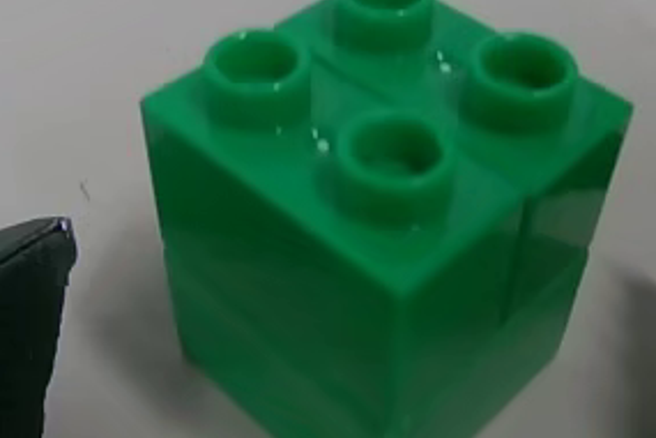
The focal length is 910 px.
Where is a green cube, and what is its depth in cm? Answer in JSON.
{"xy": [380, 240], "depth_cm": 6.5}
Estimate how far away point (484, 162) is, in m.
0.071
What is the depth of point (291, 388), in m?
0.080
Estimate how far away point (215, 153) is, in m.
0.072
